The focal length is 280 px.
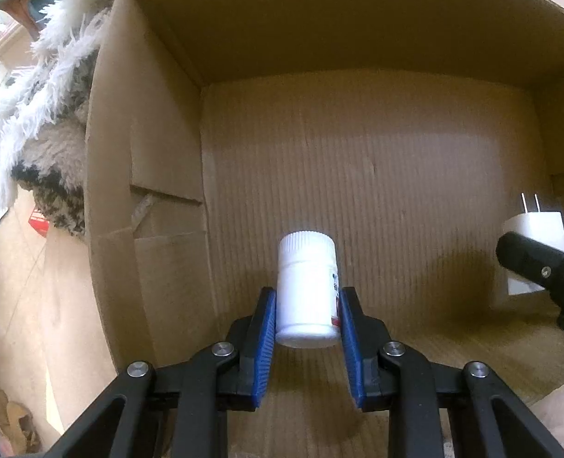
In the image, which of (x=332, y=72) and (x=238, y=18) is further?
(x=332, y=72)

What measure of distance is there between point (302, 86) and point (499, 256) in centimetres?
15.0

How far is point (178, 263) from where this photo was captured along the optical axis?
0.126 metres

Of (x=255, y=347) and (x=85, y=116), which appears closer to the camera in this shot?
(x=255, y=347)

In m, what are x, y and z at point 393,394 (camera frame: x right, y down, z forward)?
(0.027, 0.042, 0.059)

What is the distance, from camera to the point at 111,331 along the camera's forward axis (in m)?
0.070

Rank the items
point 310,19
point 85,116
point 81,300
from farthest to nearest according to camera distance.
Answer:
point 81,300 → point 85,116 → point 310,19

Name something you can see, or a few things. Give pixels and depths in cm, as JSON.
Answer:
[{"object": "open cardboard box", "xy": [371, 164], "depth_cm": 16.0}, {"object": "white plastic bottle", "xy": [307, 289], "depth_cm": 10.3}, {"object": "charger", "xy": [537, 229], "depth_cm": 9.8}]

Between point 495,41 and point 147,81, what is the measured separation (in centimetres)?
18.4

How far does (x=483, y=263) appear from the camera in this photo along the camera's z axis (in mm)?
155

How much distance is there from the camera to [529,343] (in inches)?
3.96

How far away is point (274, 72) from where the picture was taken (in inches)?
6.18

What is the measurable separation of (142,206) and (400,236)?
138 mm

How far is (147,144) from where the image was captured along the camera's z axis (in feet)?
0.333

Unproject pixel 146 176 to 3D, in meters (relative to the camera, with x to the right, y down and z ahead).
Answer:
(-0.053, -0.020, 0.101)

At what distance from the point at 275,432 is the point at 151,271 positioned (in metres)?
0.077

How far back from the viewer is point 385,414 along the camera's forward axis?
8.8 centimetres

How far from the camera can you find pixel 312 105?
161 mm
